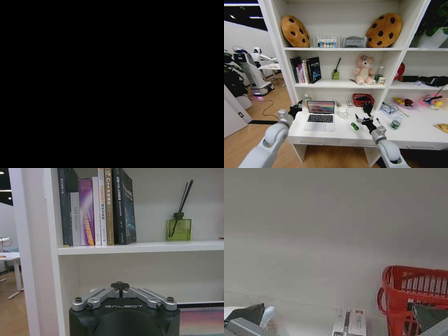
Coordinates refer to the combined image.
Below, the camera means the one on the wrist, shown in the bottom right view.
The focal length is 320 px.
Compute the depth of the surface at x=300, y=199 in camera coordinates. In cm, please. Looks like 65.8 cm.
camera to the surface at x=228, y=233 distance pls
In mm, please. It's roughly 700 mm from the lens.
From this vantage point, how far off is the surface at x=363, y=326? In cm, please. Around 56.6 cm.
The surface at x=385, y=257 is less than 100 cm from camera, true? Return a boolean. True
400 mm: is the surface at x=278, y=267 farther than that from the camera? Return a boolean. True
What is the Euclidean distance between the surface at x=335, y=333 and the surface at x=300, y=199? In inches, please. Approximately 11.3 in.
